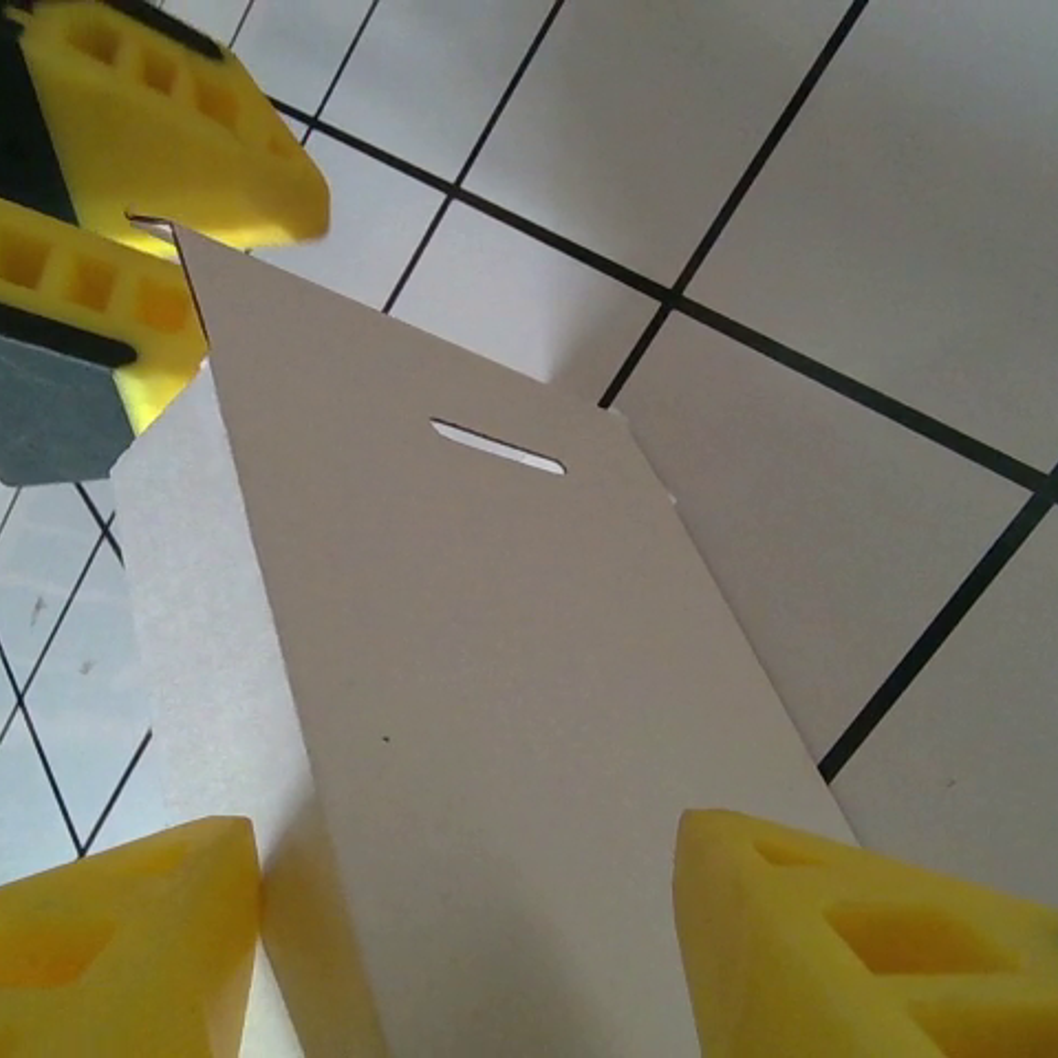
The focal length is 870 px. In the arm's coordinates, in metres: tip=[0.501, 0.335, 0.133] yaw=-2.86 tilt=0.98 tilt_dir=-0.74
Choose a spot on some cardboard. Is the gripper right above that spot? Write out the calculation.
Cardboard: at (499, 655)
Where the gripper would land: (466, 859)
Error right in the picture ≈ -0.011 m, ignoring height (the point only appears right of the landing spot because of the viewpoint)
Error up in the picture ≈ 0.027 m
Picture right, in the arm's axes = (cos(yaw), sin(yaw)) = (cos(-2.86), sin(-2.86)) = (-0.961, -0.278)
Picture up, in the arm's axes = (-sin(yaw), cos(yaw)) = (0.278, -0.961)
Move = error right × picture right + error up × picture up = -0.011 × (-0.961, -0.278) + 0.027 × (0.278, -0.961) = (0.018, -0.023) m
Goal = tip + move = (0.501, 0.335) + (0.018, -0.023) = (0.519, 0.312) m
Length of the move = √(0.018² + (-0.023)²) = 0.029 m
Lined up (within 0.02 m)? 0.029 ≥ 0.02, so no
